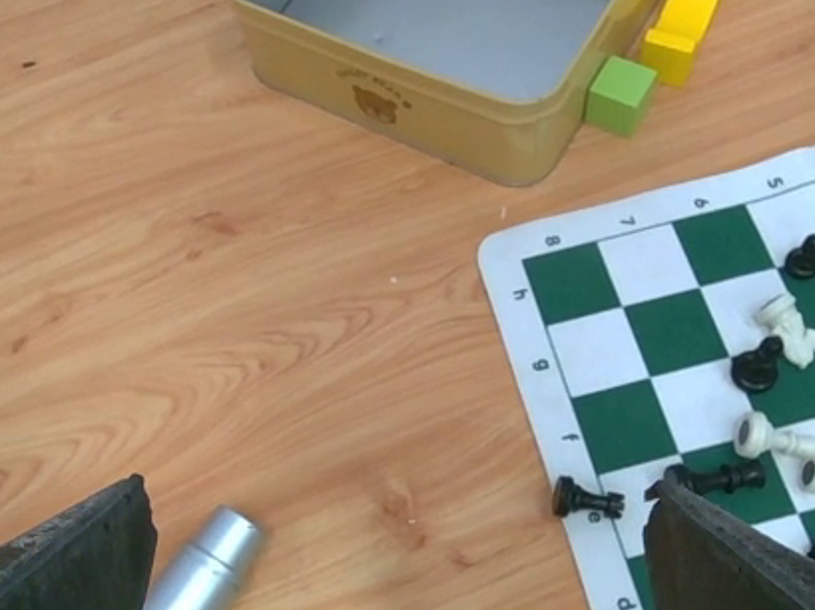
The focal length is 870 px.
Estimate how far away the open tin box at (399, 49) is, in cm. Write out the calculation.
Actual size: about 19.2 cm
Opposite edges: (250, 49), (628, 49)
Size in pixels = 628 - 250 = 378 px
Distance = focal length * actual size / size in pixels = 870 * 19.2 / 378 = 44.2 cm
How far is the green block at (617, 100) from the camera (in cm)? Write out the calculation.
Actual size: about 3.4 cm
Opposite edges: (603, 129), (636, 63)
Size in pixels = sqrt((636 - 603)^2 + (129 - 63)^2) = 74 px
Distance = focal length * actual size / size in pixels = 870 * 3.4 / 74 = 40.0 cm
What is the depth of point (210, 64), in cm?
47.9
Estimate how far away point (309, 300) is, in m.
0.42
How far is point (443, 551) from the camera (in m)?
0.36
